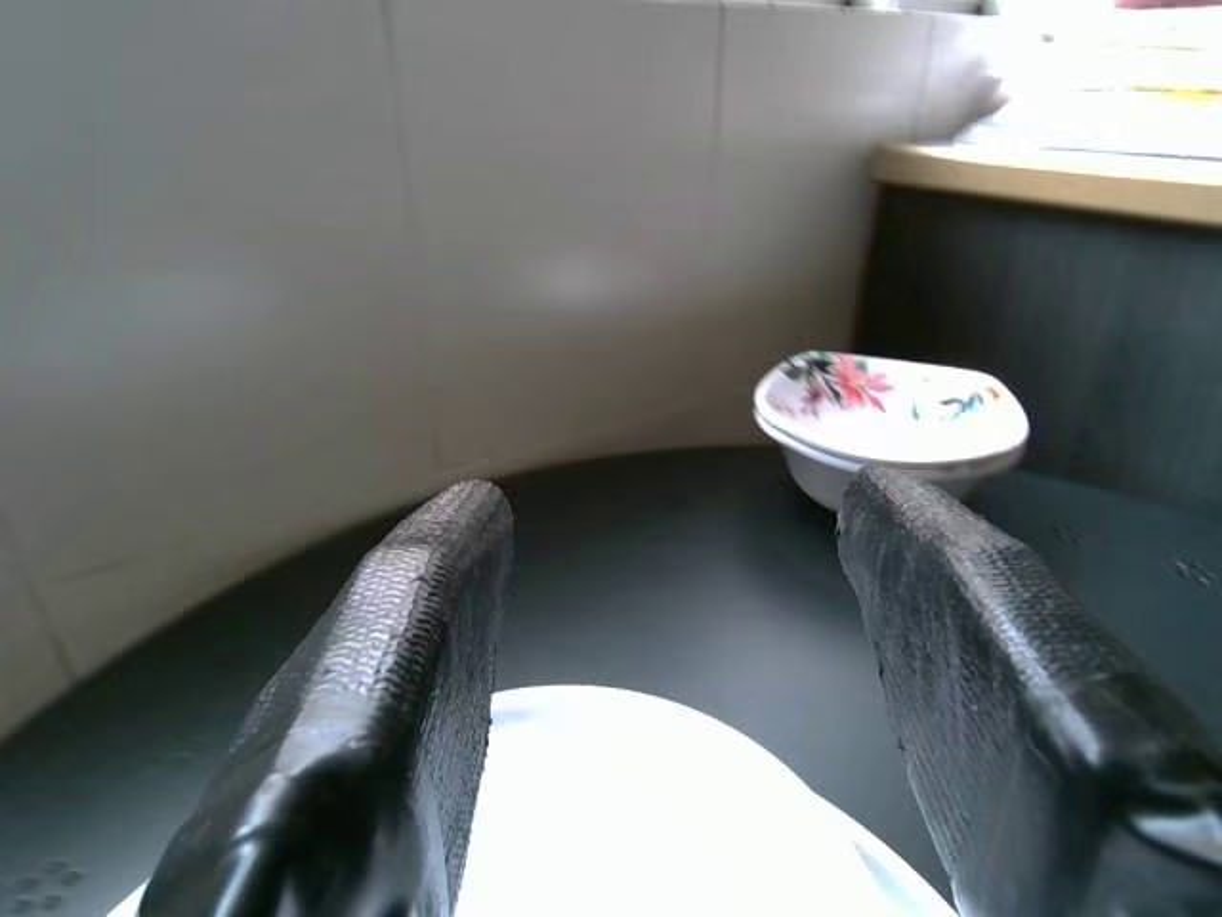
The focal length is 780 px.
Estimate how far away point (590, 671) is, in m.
0.30
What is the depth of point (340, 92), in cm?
33.4
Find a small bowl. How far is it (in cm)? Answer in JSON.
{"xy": [894, 417], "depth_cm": 43.6}
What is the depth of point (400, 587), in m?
0.07
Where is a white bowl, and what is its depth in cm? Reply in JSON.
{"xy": [650, 782], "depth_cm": 19.8}
